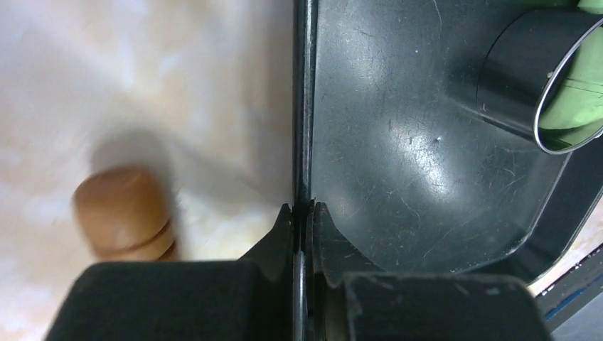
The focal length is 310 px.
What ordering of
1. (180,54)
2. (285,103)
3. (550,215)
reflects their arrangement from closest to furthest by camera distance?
(180,54) → (285,103) → (550,215)

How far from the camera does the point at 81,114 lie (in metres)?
0.105

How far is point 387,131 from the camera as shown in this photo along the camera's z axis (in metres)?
0.156

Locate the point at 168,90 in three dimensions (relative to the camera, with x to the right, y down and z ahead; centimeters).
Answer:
(-5.0, -2.9, 11.1)

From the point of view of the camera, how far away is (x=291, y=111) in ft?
0.431

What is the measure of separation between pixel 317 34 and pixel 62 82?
3.50 inches

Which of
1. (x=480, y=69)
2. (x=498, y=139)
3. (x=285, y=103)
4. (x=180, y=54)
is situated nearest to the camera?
(x=180, y=54)

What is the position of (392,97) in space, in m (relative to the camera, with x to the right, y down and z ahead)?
(0.041, -0.035, 0.147)

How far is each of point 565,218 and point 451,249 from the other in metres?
0.103

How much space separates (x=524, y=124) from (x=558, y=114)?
0.102ft

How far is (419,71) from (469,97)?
40mm

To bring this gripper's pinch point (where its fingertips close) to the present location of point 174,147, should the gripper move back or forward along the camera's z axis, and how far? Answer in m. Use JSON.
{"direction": "back", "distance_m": 0.028}

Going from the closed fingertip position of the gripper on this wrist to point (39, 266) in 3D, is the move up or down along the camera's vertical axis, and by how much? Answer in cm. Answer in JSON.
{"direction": "down", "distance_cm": 2.0}

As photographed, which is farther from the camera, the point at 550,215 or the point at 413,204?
the point at 550,215

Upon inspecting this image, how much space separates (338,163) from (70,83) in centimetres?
11.1

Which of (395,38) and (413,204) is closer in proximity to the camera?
(395,38)

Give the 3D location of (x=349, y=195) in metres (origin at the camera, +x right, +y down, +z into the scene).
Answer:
(0.023, 0.014, 0.168)

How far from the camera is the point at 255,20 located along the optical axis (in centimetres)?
11.0

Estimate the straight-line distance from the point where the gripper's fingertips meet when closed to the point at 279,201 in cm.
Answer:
1.5

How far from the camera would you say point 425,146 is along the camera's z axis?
6.76 inches

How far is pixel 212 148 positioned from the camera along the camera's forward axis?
12.7 centimetres

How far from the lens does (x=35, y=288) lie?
12.9cm

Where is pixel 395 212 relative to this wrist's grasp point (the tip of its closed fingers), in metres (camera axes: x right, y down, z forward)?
(0.055, 0.007, 0.041)

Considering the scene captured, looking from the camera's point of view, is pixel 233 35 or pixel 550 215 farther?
pixel 550 215

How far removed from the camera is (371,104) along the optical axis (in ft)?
0.473

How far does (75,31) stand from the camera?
0.308 ft

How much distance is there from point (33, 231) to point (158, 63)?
8.2 centimetres
